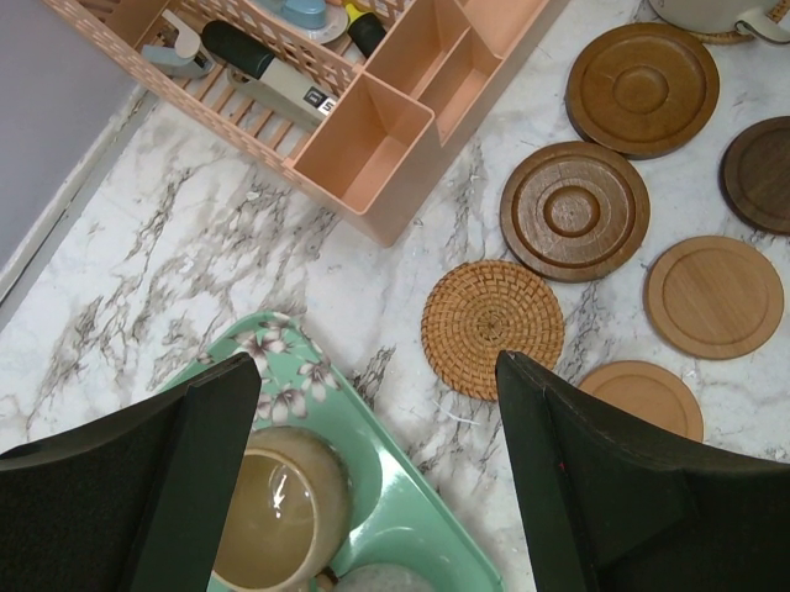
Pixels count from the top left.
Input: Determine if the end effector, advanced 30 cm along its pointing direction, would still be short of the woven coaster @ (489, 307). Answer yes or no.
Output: no
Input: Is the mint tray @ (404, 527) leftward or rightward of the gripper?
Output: right
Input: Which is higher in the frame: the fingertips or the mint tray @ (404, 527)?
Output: the fingertips
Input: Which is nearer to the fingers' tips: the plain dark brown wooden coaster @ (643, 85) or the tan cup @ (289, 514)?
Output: the tan cup
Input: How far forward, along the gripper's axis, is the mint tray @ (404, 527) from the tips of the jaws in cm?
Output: ~2.0 cm
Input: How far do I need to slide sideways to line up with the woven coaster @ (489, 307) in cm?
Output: right 7.7 cm
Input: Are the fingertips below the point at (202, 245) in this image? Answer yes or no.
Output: yes
